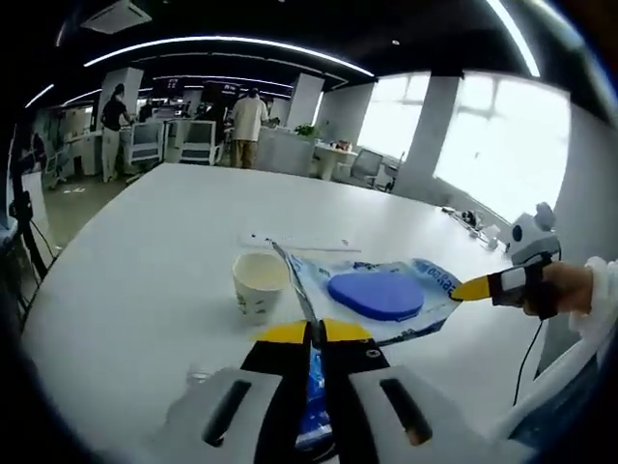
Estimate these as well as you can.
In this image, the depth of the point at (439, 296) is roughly 18.5 cm.
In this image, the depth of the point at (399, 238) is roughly 63.3 cm.
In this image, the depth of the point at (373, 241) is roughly 56.7 cm.
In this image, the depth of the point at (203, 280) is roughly 28.8 cm.
